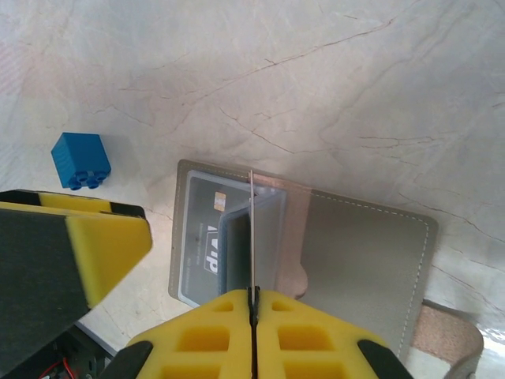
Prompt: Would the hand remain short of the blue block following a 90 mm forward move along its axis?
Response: yes

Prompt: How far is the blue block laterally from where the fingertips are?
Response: left: 146 mm

